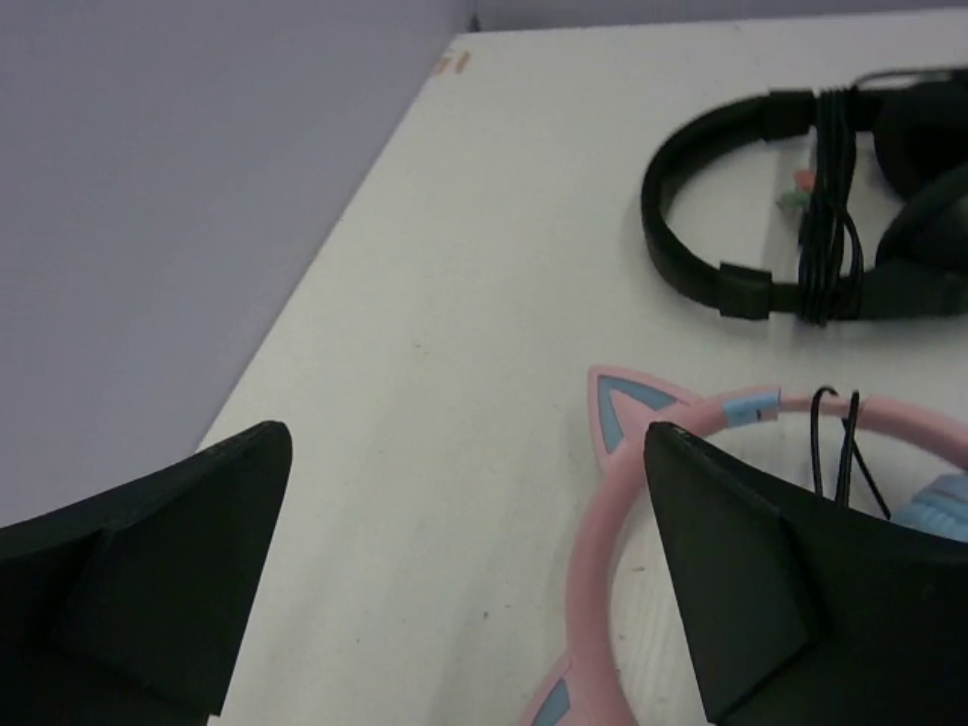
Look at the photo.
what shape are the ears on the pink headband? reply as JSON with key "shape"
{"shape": "triangular"}
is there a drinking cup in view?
No, no cup in view.
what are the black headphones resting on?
The black headphones are resting on a white surface.
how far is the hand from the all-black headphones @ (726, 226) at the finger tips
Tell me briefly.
10.2 inches in a straight line.
